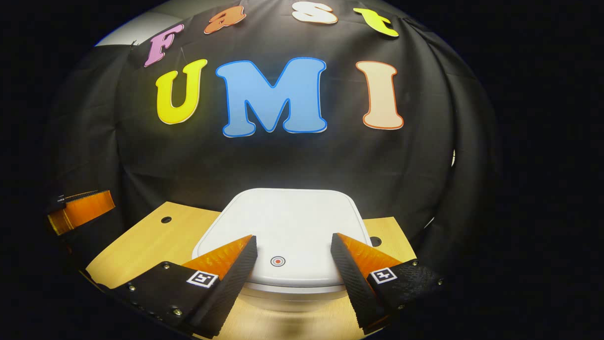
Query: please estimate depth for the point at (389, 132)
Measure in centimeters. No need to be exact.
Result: Its depth is about 46 cm.
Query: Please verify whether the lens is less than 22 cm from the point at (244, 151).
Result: Nope
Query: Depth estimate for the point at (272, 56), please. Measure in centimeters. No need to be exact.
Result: Roughly 36 cm.
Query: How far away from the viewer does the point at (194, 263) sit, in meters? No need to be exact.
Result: Close to 0.07 m.
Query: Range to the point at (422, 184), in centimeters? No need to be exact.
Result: Looks like 53 cm.
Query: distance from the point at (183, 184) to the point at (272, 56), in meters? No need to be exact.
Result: It's about 0.63 m.
